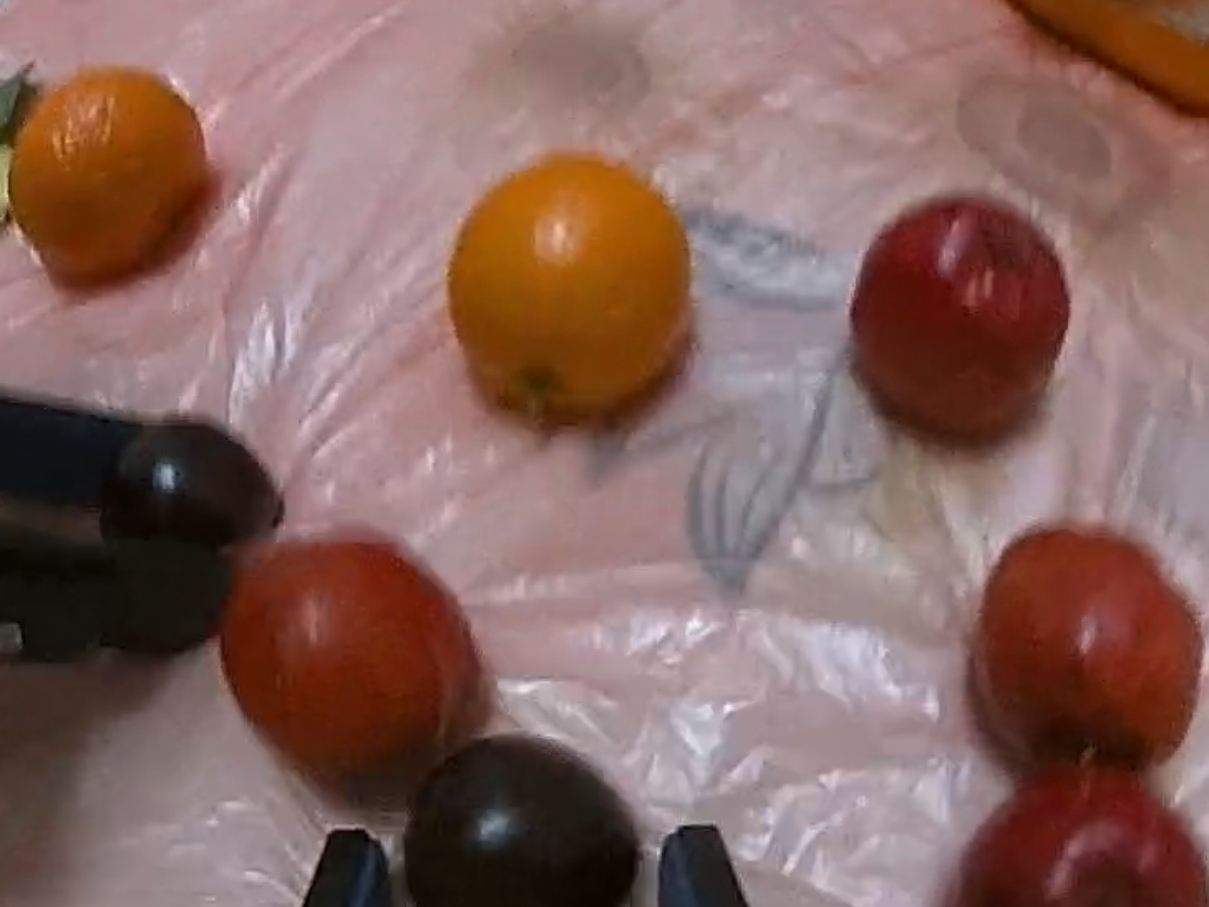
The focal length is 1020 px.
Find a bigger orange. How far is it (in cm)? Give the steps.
Location: (572, 262)
Edges: (448, 287), (690, 287)
Apparent size = 690 − 448 = 242 px
True size ≈ 3.7 cm
Distance from the camera = focal length × true size ÷ apparent size = 1020 × 3.7 ÷ 242 = 15.6 cm
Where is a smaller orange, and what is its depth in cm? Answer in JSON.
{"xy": [113, 158], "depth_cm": 17.6}
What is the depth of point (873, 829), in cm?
11.8
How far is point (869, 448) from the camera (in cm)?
14.9
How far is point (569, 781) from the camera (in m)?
0.113
